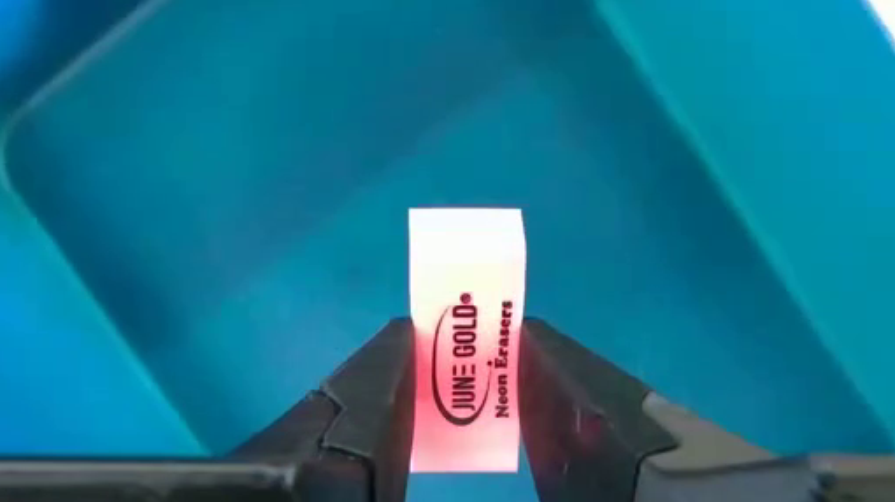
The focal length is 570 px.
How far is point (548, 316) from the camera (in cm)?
16.0
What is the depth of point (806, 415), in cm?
15.6
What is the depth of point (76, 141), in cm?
16.8
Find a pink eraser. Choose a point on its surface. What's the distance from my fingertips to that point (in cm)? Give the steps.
Where the fingertips would meet: pixel (474, 347), depth ~ 11.0 cm
Pink eraser: pixel (465, 241), depth ~ 9.6 cm
Forward = object depth - fingertip depth = 9.6 - 11.0 = -1.4 cm
Right of the fingertips ~ -0.3 cm
Down from the fingertips ~ -2.0 cm
Straight-line distance = sqrt(forward**2 + right**2 + down**2) = sqrt((-1.4)**2 + (-0.3)**2 + (-2.0)**2) = 2.5 cm
